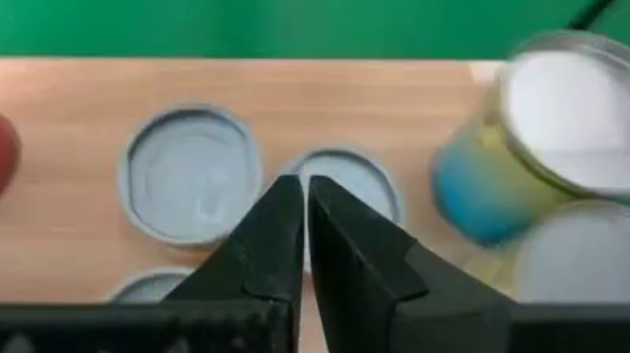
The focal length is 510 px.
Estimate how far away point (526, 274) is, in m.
0.17
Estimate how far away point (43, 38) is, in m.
0.38
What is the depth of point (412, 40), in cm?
37.1
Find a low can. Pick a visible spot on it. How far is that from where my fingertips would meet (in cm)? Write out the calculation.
Where the fingertips would meet: at (305, 197), depth ≈ 11.0 cm
Low can: at (578, 132), depth ≈ 19.1 cm
Ahead = object depth − fingertip depth = 19.1 − 11.0 = 8.1 cm
Right of the fingertips ≈ 11.0 cm
Down from the fingertips ≈ -1.0 cm
Straight-line distance = √(ahead² + right² + down²) = √(8.1² + 11.0² + (-1.0)²) = 13.7 cm
